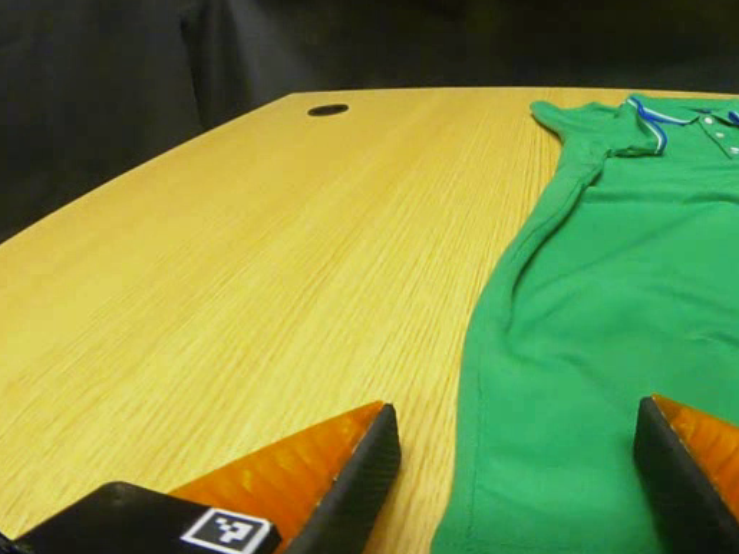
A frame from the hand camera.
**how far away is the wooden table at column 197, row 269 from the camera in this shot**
Approximately 29.4 cm

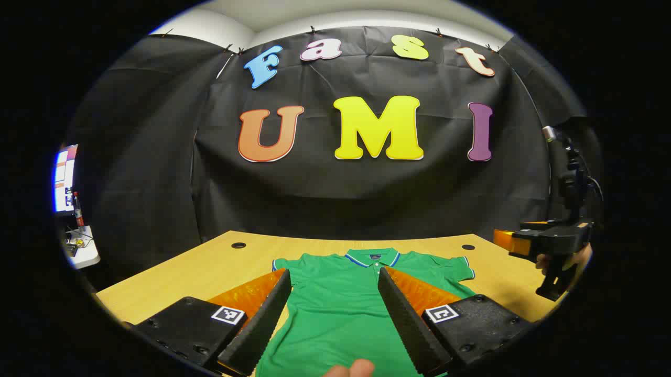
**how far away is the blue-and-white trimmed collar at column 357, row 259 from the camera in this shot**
Approximately 41.8 cm

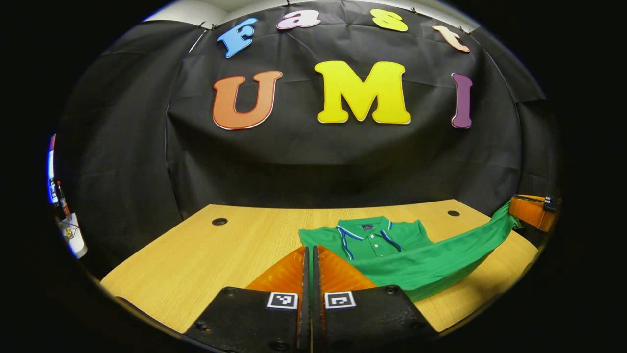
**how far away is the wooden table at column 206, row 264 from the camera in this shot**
Approximately 23.3 cm

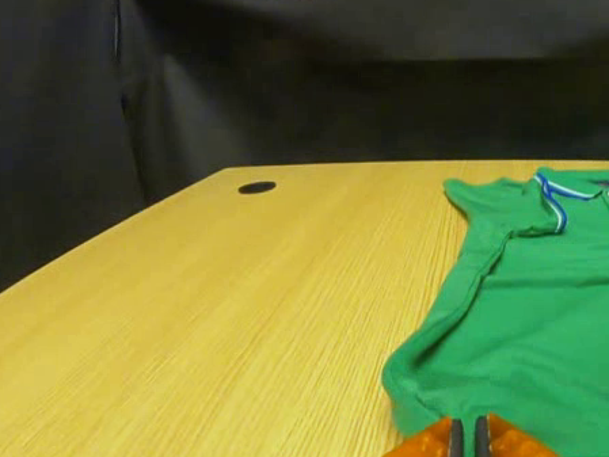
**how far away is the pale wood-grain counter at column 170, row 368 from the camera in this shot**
Approximately 26.8 cm

